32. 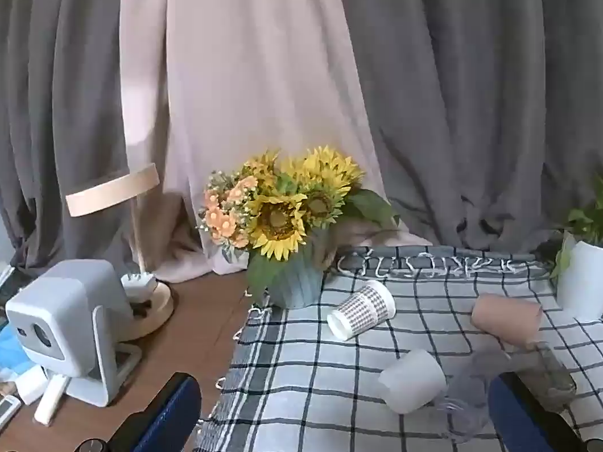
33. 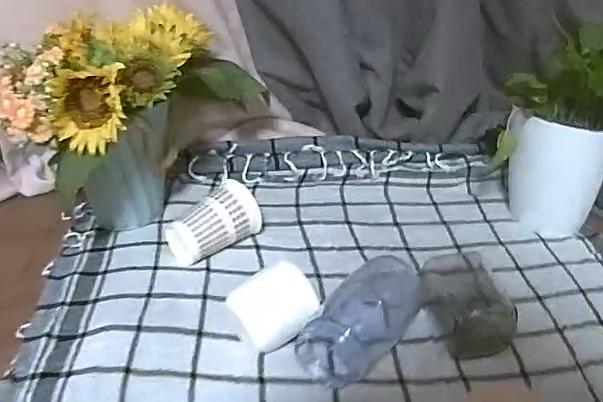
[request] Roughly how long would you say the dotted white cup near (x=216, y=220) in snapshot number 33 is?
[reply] ~11.1cm
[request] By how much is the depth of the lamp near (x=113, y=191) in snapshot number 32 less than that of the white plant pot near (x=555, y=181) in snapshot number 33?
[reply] 13.3cm
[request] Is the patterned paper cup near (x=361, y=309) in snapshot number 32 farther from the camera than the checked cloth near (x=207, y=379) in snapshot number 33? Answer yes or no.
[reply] yes
